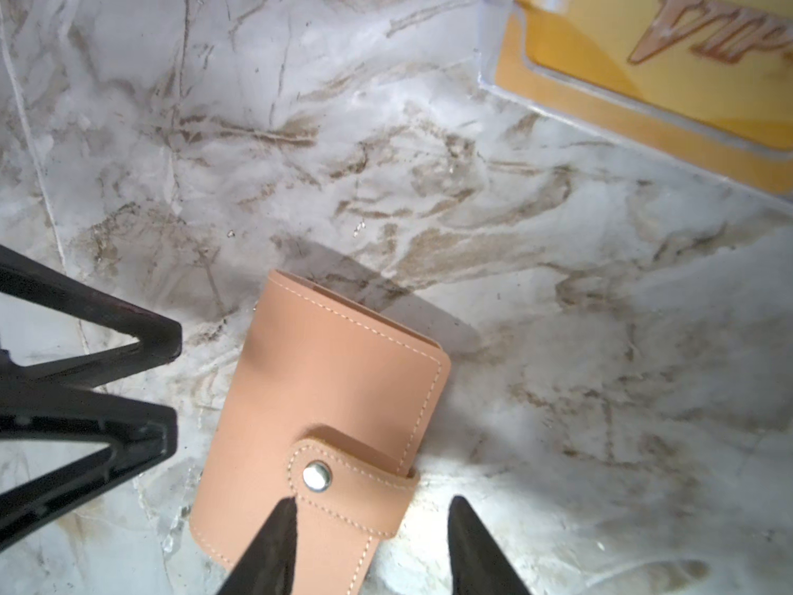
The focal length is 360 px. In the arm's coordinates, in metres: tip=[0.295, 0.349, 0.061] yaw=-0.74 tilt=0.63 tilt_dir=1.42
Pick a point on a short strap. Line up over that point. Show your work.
Short strap: pixel (356, 495)
Where the gripper would land: (399, 488)
Offset right in the picture ≈ -0.014 m
Offset up in the picture ≈ -0.003 m
Picture right, in the arm's axes = (cos(yaw), sin(yaw)) = (cos(-0.74), sin(-0.74)) = (0.738, -0.674)
Picture up, in the arm's axes = (-sin(yaw), cos(yaw)) = (0.674, 0.738)
Move = offset right × picture right + offset up × picture up = -0.014 × (0.738, -0.674) + (-0.003) × (0.674, 0.738) = (-0.012, 0.007) m
Target = tip + move = (0.295, 0.349) + (-0.012, 0.007) = (0.283, 0.356) m
Length of the move = √((-0.012)² + 0.007²) = 0.014 m
Lined up before moving (within 0.02 m)? 0.014 < 0.02, so yes
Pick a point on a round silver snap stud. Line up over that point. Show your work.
Round silver snap stud: pixel (317, 475)
Where the gripper would land: (399, 488)
Offset right in the picture ≈ -0.026 m
Offset up in the picture ≈ 0.002 m
Picture right, in the arm's axes = (cos(yaw), sin(yaw)) = (cos(-0.74), sin(-0.74)) = (0.738, -0.674)
Picture up, in the arm's axes = (-sin(yaw), cos(yaw)) = (0.674, 0.738)
Move = offset right × picture right + offset up × picture up = -0.026 × (0.738, -0.674) + 0.002 × (0.674, 0.738) = (-0.018, 0.019) m
Target = tip + move = (0.295, 0.349) + (-0.018, 0.019) = (0.277, 0.368) m
Length of the move = √((-0.018)² + 0.019²) = 0.026 m
Lined up before moving (within 0.02 m)? 0.026 ≥ 0.02, so no
